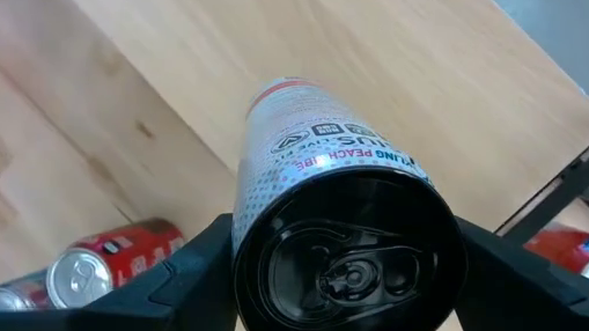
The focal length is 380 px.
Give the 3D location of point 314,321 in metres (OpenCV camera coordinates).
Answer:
(0.005, 0.037, 0.089)

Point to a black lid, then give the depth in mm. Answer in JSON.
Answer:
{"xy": [348, 272], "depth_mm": 87}

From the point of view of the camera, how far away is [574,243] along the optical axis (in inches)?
10.47

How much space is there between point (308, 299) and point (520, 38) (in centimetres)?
22.6

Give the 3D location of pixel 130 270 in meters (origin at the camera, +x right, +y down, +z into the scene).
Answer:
(-0.132, 0.084, 0.310)

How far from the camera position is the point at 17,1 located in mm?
443

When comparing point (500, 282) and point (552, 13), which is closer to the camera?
point (500, 282)

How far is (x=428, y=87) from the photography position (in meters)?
0.237

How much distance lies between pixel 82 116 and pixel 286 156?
0.412m

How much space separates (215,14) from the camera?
0.257m

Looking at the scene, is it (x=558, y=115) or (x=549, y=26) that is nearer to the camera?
(x=558, y=115)

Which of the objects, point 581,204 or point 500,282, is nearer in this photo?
point 500,282

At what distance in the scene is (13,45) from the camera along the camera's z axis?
1.456 feet

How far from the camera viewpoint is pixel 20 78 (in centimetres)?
44.3

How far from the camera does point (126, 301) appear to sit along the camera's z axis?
6.2 centimetres

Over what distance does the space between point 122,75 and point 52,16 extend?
10.6 centimetres

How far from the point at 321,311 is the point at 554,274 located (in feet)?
0.163

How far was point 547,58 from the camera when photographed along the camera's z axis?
225mm
